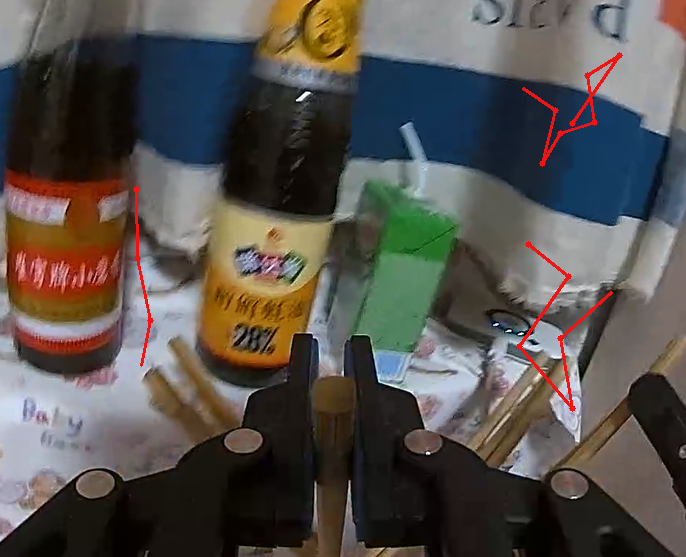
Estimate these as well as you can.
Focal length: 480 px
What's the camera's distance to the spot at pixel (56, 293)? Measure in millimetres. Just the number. 190
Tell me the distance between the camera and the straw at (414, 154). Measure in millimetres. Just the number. 286
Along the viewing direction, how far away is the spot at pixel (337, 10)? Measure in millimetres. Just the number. 183
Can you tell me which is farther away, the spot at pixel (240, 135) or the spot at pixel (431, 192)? spot at pixel (431, 192)
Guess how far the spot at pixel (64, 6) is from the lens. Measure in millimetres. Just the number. 149
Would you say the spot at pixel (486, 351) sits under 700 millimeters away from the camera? Yep.
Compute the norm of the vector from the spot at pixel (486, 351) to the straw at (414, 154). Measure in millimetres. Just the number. 154
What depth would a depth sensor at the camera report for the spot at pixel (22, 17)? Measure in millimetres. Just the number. 154
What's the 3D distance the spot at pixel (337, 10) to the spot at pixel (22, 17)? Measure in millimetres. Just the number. 145
